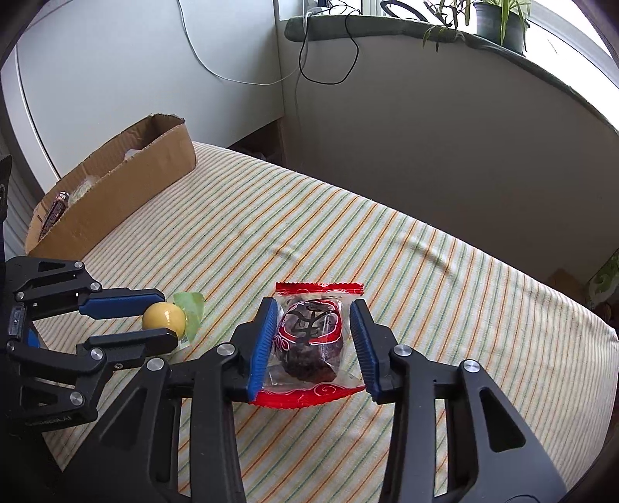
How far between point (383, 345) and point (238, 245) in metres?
0.138

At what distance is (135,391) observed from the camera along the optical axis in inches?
1.90

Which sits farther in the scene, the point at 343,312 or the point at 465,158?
the point at 465,158

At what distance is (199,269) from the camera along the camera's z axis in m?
0.170

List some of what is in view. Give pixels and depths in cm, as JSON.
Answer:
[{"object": "open cardboard box", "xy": [115, 185], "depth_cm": 18.2}]

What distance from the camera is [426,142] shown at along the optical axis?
46.7 centimetres

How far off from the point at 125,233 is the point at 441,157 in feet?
1.968

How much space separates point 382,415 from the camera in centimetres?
10.3

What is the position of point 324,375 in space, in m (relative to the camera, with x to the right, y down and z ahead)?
(0.006, 0.061, 0.099)

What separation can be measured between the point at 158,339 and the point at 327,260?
123 mm

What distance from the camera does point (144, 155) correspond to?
194mm

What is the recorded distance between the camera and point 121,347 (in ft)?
0.274

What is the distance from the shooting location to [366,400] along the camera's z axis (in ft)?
0.359

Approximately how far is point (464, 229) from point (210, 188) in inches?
23.87

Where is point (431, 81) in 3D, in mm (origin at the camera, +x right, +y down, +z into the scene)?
(250, -340, 363)

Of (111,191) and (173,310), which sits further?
(111,191)

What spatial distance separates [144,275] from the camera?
168 mm

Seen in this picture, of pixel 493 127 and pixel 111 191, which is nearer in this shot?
pixel 111 191
